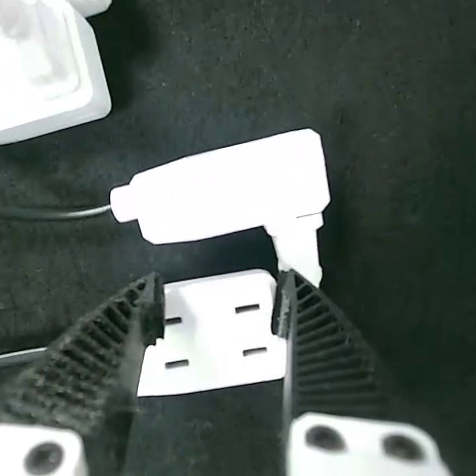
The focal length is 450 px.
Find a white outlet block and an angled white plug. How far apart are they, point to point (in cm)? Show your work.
White outlet block: at (211, 342), depth ≈ 13.1 cm
Angled white plug: at (231, 198), depth ≈ 11.2 cm
Gap in the image plane ≈ 4.1 cm
Depth gap = 13.1 − 11.2 = 1.9 cm
Straight-line distance = √(gap in the image plane² + depth gap²) = √(4.1² + 1.9²) = 4.5 cm
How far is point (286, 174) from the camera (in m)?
0.109
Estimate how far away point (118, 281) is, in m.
0.141
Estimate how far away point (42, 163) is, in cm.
14.0
